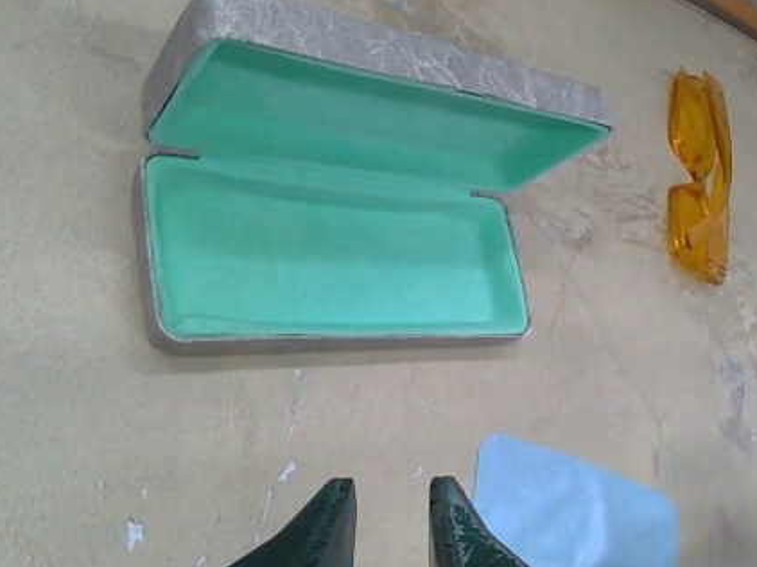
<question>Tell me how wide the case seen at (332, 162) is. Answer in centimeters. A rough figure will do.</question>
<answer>11 centimeters.</answer>
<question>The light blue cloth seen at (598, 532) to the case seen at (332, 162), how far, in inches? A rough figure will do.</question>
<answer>8 inches.</answer>
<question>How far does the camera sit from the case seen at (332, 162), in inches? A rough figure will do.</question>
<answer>10 inches.</answer>
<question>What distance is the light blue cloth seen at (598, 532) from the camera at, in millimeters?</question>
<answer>329 millimeters.</answer>
